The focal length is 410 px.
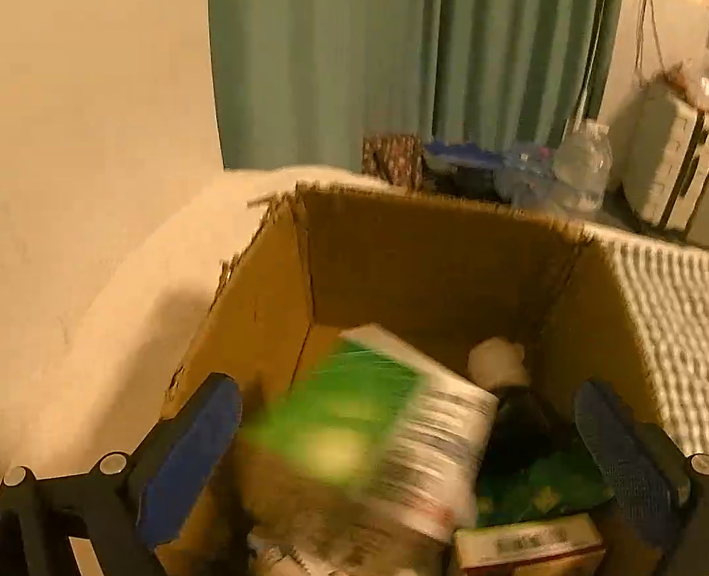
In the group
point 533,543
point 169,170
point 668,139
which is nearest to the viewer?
point 533,543

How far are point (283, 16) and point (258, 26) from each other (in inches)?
3.15

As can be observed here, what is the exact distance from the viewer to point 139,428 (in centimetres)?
26.8

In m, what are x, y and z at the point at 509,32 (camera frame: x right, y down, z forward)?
(0.679, -1.172, 1.497)

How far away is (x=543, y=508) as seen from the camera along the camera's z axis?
0.169 metres

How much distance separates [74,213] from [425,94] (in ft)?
5.857

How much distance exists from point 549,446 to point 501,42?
1891 millimetres

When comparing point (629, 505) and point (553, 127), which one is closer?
point (629, 505)

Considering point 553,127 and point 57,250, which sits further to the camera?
point 553,127

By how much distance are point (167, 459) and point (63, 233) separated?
348mm

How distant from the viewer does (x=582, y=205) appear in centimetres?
135.2

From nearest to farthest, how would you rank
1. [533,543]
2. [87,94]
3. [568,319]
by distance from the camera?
[533,543]
[568,319]
[87,94]

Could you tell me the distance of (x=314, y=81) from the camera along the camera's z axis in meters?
0.816

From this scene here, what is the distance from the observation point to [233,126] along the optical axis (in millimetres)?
666

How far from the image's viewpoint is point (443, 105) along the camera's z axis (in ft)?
5.956

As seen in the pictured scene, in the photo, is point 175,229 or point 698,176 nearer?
point 175,229

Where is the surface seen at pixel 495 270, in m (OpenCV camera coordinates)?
(0.097, -0.011, 0.269)

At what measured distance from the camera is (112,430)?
26.5 centimetres

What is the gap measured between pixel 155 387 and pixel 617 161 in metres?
2.055

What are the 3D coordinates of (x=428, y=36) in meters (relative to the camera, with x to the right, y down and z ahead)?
(0.309, -1.145, 1.583)

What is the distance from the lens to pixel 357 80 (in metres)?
1.073

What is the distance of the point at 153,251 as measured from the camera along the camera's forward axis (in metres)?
0.412

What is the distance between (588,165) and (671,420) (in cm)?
128.6
